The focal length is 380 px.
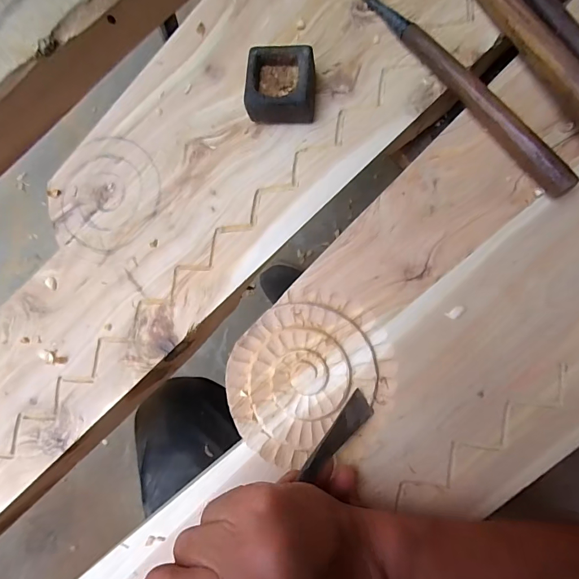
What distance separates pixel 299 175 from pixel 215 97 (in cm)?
9.9

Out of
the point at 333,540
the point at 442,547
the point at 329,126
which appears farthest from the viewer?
the point at 329,126

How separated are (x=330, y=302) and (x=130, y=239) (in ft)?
0.555

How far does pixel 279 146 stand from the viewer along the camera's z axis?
0.952ft

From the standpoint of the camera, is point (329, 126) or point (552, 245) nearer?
point (552, 245)

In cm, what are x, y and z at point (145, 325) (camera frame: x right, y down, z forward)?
(-11.1, 2.8, 29.1)

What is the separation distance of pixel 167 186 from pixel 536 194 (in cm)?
27.1

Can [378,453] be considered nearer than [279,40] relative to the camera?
Yes

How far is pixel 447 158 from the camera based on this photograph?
0.268 m

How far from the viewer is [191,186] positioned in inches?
11.77

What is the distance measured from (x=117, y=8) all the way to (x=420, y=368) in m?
0.401

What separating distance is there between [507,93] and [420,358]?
0.648 ft

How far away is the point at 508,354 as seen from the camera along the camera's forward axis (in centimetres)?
25.1

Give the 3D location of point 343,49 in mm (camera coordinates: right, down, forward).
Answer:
(42, -186, 290)

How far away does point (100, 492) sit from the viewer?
93.5 centimetres

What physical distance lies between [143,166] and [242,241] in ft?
0.353

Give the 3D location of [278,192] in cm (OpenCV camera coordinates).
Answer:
(-0.8, -7.4, 28.7)

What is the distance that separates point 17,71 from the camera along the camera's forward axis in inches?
12.74

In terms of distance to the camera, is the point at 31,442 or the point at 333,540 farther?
the point at 31,442

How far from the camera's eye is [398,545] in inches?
7.84

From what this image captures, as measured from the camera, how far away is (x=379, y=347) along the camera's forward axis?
0.265 metres

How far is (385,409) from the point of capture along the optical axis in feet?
0.849

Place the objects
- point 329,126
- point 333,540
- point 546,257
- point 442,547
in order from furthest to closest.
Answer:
point 329,126 → point 546,257 → point 442,547 → point 333,540
